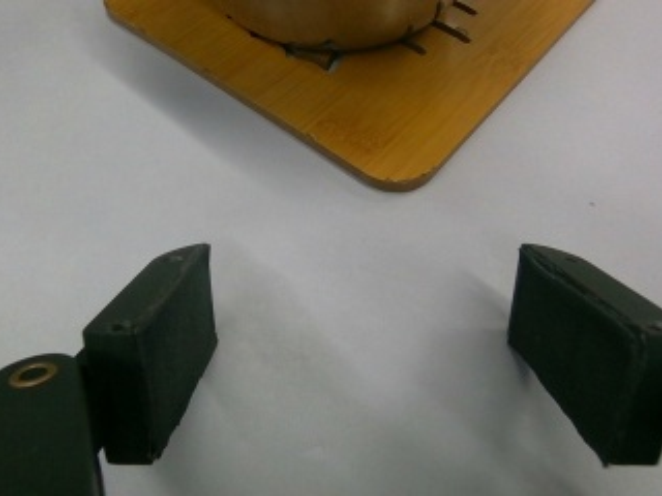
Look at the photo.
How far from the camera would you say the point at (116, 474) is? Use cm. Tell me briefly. The distance between the lens and the point at (116, 474) is 8.7 cm.
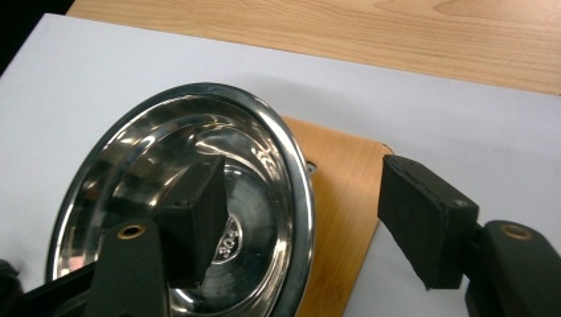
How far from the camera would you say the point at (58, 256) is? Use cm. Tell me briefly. The distance between the lens and the point at (58, 256) is 14.0 cm.
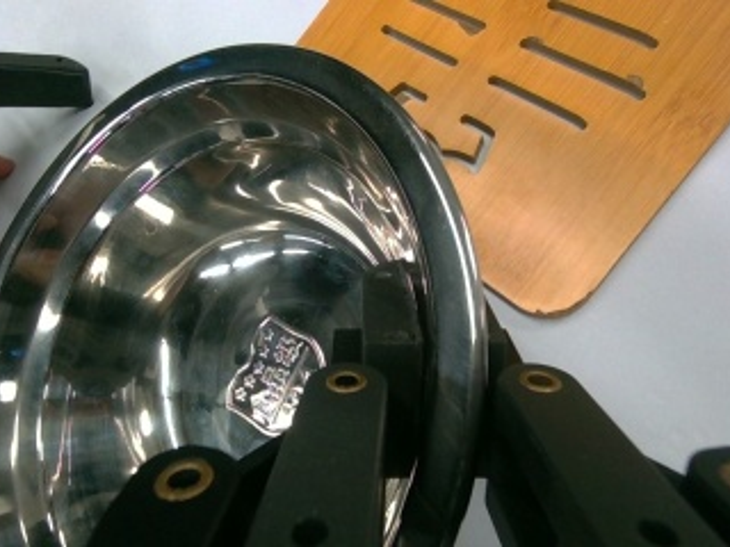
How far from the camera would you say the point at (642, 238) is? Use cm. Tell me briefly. The distance between the lens and the point at (642, 238) is 13.1 cm.
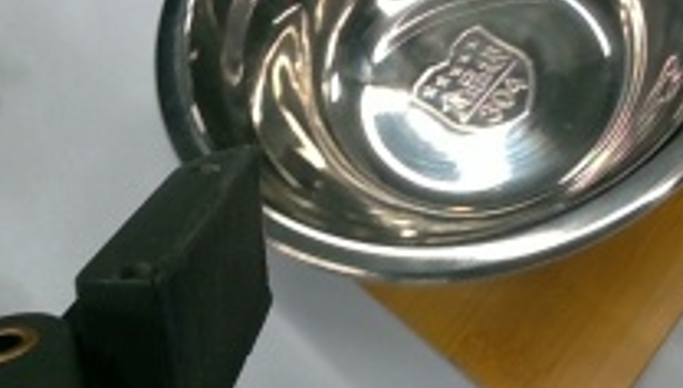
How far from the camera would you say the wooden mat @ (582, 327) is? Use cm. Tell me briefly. The distance between the lens and the wooden mat @ (582, 327) is 15.9 cm.
